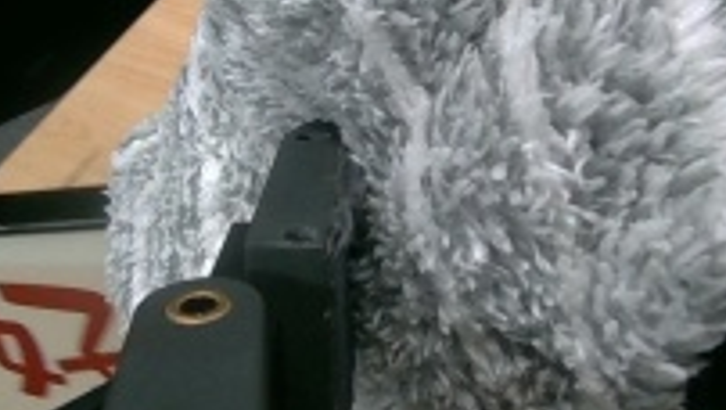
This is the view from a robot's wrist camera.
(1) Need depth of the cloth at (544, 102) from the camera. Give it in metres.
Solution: 0.070 metres
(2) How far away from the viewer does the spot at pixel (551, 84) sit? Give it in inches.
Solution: 2.8 inches
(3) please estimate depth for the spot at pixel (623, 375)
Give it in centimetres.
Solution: 7.3 centimetres
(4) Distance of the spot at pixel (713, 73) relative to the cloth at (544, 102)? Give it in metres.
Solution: 0.015 metres
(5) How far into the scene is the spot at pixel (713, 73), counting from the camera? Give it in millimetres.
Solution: 65 millimetres
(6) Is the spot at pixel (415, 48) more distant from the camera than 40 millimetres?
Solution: yes
